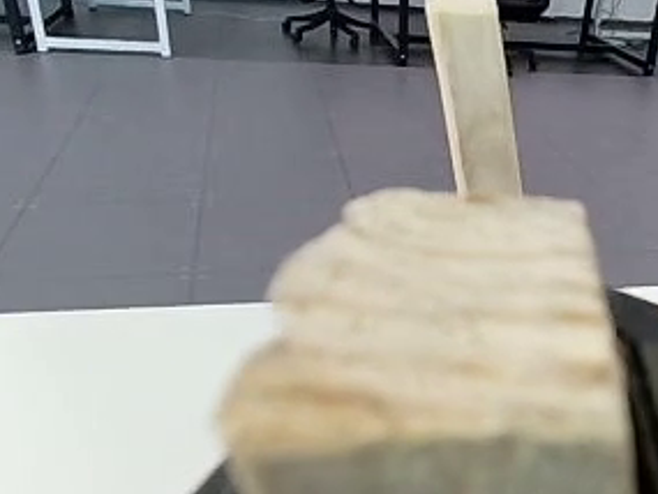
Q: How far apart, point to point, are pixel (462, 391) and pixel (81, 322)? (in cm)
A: Estimated: 40.6 cm.
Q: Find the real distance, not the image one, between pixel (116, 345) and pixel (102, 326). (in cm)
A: It comes to 1.8 cm.
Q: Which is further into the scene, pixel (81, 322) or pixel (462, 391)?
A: Pixel (81, 322) is farther.
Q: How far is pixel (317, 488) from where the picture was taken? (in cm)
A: Around 5.4 cm.
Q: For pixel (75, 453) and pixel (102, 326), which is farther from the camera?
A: Pixel (102, 326) sits farther back.
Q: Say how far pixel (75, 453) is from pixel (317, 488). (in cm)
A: Close to 32.7 cm.
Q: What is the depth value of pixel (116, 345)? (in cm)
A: I'd say 41.6 cm.
